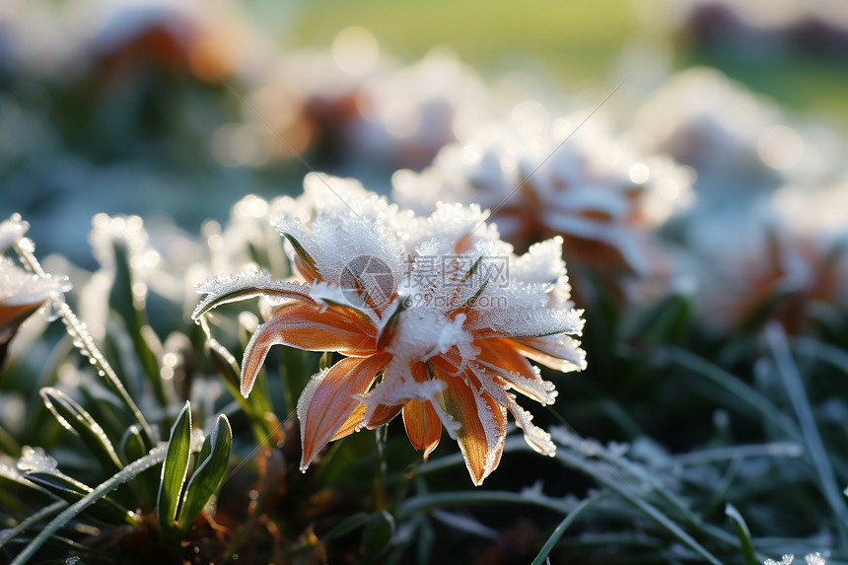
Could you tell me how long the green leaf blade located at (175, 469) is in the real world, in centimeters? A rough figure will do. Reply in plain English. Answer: Around 2 centimetres long.
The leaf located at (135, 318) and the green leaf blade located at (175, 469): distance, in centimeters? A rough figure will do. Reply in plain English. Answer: About 5 centimetres apart.
